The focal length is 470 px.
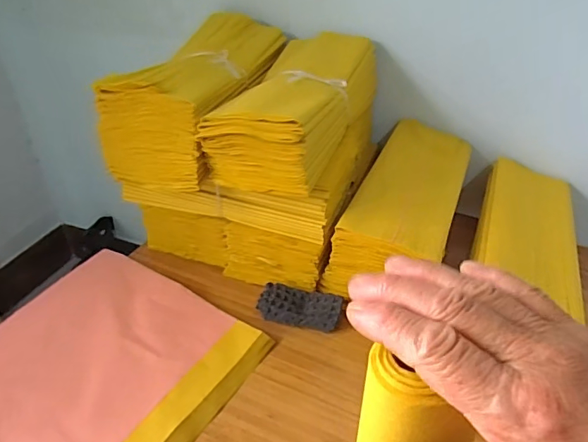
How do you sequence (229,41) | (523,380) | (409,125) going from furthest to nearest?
(409,125) > (229,41) > (523,380)

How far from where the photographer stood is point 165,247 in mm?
728

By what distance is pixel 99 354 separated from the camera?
0.569 meters

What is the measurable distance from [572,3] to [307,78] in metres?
1.245

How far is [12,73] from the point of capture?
1101 millimetres

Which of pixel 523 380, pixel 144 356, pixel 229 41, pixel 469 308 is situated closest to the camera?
pixel 523 380

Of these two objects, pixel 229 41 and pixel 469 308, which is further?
pixel 229 41

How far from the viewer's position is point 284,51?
0.740 meters

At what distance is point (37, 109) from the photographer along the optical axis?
1173mm

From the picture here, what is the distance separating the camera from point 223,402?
53.0cm

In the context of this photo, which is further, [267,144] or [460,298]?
[267,144]

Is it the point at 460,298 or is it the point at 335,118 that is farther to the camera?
the point at 335,118

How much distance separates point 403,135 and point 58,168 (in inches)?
37.41

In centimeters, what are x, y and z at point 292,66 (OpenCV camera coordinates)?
(-0.1, -24.2, 72.3)

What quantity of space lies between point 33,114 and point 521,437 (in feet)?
4.250

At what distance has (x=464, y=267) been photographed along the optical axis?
0.776ft

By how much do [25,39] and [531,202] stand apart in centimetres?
112.9

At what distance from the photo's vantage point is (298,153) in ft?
1.723

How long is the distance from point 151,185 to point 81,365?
24.0cm

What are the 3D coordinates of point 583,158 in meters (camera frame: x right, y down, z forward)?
(0.877, -0.190, 1.399)

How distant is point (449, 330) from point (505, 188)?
0.558 metres

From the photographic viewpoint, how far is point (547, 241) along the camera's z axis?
59.1cm

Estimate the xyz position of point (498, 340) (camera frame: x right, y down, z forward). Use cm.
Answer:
(7.9, 4.6, 17.9)
